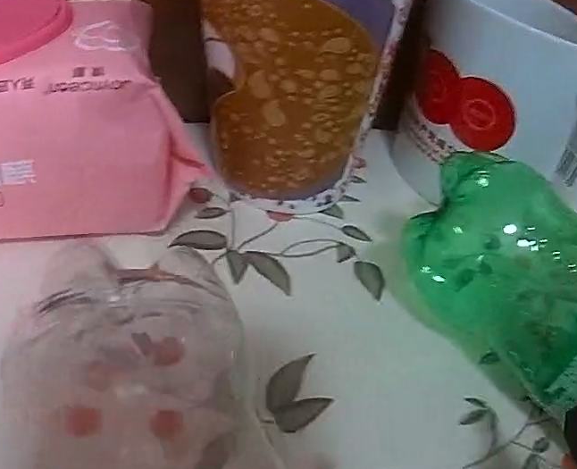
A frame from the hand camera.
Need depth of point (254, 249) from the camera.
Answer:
209 millimeters.
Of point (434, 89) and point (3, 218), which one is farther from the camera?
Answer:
Point (434, 89).
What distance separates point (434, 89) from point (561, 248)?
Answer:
90 millimeters.
